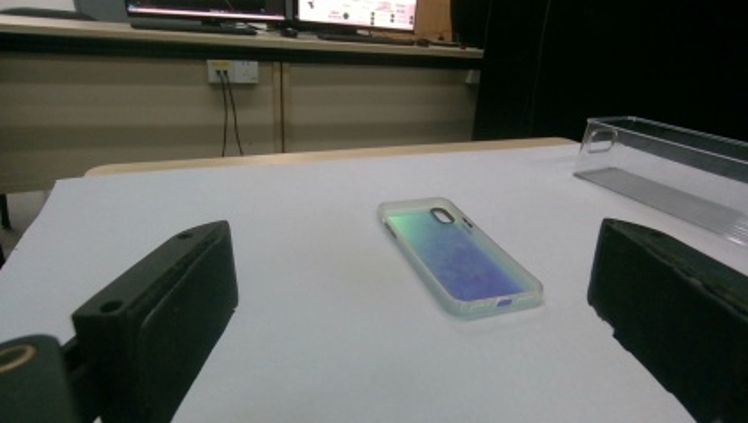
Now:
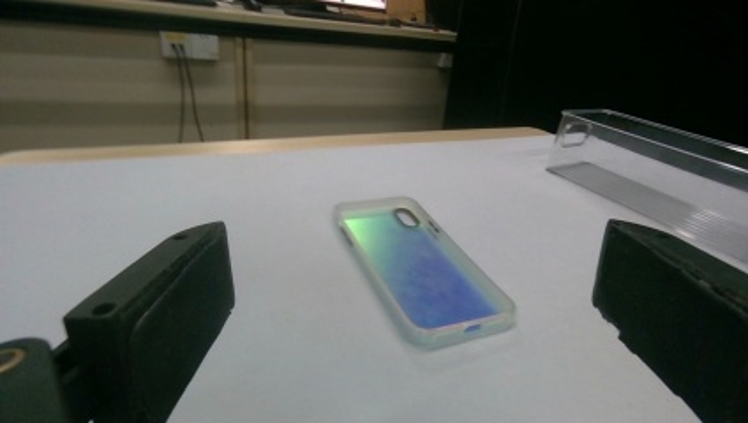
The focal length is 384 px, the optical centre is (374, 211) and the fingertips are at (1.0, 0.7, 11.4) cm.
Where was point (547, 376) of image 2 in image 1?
[573, 342]
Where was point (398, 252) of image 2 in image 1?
[436, 244]
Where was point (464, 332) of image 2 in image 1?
[497, 306]
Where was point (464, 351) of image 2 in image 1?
[498, 321]
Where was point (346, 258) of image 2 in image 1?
[390, 248]
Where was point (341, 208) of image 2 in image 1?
[384, 207]
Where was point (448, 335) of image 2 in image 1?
[483, 307]
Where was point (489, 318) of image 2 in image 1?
[519, 294]
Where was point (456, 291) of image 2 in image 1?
[488, 275]
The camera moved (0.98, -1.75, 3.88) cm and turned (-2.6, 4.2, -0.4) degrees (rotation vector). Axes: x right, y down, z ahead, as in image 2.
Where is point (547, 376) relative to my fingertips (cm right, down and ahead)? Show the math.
In image 1: (573, 342)
Lens distortion: small
With the camera's turn undone = (573, 342) rotated by (2.6, -4.2, 0.4) degrees = (535, 320)
Parallax in y = 320 - 376 = -56 px
Pixels from centre = 320 - 211 = 109 px
Depth = (focal length · move down - pixels from centre · move ahead) / parallax = (384 · (-1.75) - 109 · 3.88) / (-56) = (-672 - 422.92) / (-56) = -1094.92 / (-56) = 19.6 cm
Right of the camera = (x - centre x) · depth / focal length = (547 - 374) · 19.6 / 384 = 8.8 cm
Down from the camera = (y - centre y) · depth / focal length = (376 - 211) · 19.6 / 384 = 8.4 cm
Offset = (right, down, depth) - fingertips = (8.8, 8.4, 19.6) - (1.0, 0.7, 11.4) = (7.8, 7.7, 8.2) cm
Would the fingertips close on that exact spot? no
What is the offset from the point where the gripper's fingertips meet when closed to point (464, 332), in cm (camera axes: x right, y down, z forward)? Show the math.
In image 1: (497, 306)
Lens distortion: small
With the camera's turn undone = (497, 306) rotated by (2.6, -4.2, 0.4) degrees = (465, 287)
Parallax in y = 287 - 332 = -45 px
Pixels from centre = 287 - 211 = 76 px
Depth = (focal length · move down - pixels from centre · move ahead) / parallax = (384 · (-1.75) - 76 · 3.88) / (-45) = (-672 - 294.88) / (-45) = -966.88 / (-45) = 21.5 cm
Right of the camera = (x - centre x) · depth / focal length = (464 - 374) · 21.5 / 384 = 5.0 cm
Down from the camera = (y - centre y) · depth / focal length = (332 - 211) · 21.5 / 384 = 6.8 cm
Offset = (right, down, depth) - fingertips = (5.0, 6.8, 21.5) - (1.0, 0.7, 11.4) = (4.0, 6.1, 10.1) cm
Would the fingertips close on that exact spot? no
